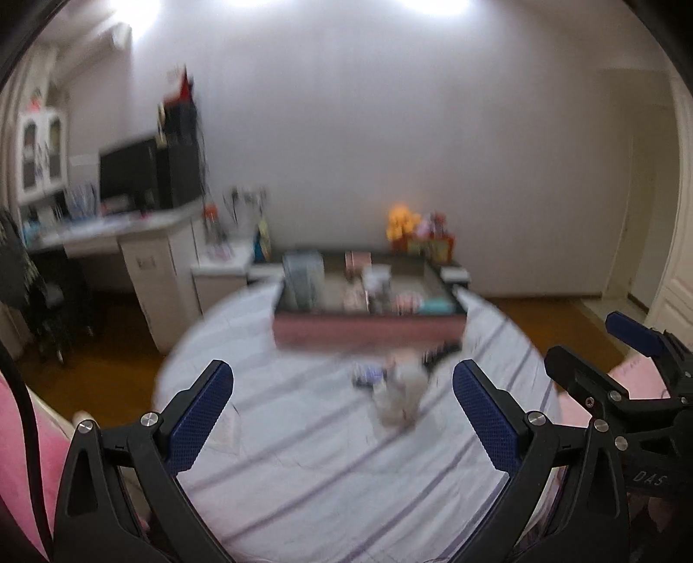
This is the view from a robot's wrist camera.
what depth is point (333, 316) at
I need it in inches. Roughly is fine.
13in.
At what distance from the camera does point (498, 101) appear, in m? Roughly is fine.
1.17m.
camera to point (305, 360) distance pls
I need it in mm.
331mm.
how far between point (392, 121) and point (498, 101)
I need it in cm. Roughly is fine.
77cm.
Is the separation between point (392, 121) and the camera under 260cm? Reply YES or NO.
YES.
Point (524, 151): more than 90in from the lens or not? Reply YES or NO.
NO.
